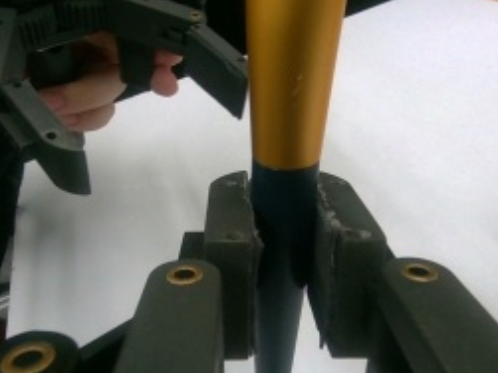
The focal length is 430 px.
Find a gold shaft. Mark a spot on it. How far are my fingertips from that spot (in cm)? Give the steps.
Where the fingertips would meet: pixel (279, 247), depth ≈ 11.2 cm
Gold shaft: pixel (294, 10), depth ≈ 6.6 cm
Ahead = object depth - fingertip depth = 6.6 - 11.2 = -4.6 cm
Right of the fingertips ≈ -0.1 cm
Down from the fingertips ≈ -3.9 cm
Straight-line distance = sqrt(ahead^2 + right^2 + down^2) = sqrt((-4.6)^2 + (-0.1)^2 + (-3.9)^2) = 6.0 cm
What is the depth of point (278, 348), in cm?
11.1
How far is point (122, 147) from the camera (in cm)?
38.8
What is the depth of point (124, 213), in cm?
31.7
